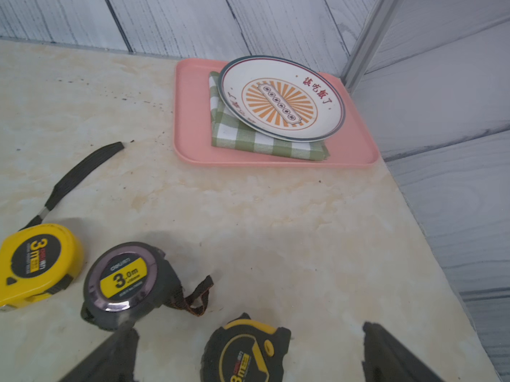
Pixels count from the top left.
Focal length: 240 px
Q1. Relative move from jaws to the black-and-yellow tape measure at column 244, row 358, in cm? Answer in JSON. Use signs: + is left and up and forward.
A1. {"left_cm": 0.6, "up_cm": -9.1, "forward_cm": 4.4}

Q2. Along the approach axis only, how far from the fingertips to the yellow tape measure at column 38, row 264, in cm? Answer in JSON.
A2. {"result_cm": 8.5}

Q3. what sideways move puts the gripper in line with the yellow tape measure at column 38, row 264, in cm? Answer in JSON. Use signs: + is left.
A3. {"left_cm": 17.2}

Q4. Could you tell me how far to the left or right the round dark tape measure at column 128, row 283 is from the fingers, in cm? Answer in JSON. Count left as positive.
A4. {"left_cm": 9.4}

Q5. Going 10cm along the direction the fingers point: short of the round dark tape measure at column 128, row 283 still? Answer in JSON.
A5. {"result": false}

